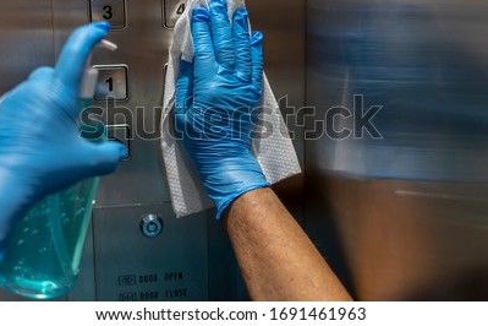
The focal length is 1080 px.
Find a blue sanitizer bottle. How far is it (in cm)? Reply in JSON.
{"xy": [51, 229], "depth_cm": 87.4}
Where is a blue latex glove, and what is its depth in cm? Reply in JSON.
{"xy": [221, 103], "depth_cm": 98.1}
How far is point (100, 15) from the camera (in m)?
0.965
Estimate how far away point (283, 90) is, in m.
1.032
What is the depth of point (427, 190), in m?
0.914
